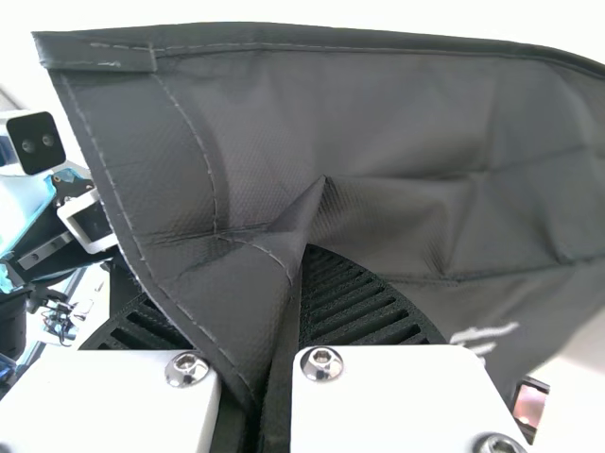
whats closer to the camera the surface at (555,19) or the surface at (571,427)
The surface at (571,427)
The surface at (562,30) is how far from the camera? No need to be exact.
0.42 m
i need the depth for the surface at (486,32)
No need to be exact.
0.46 m
How far away from the viewer does the surface at (518,25) sit? No need to be exact.
0.43 m
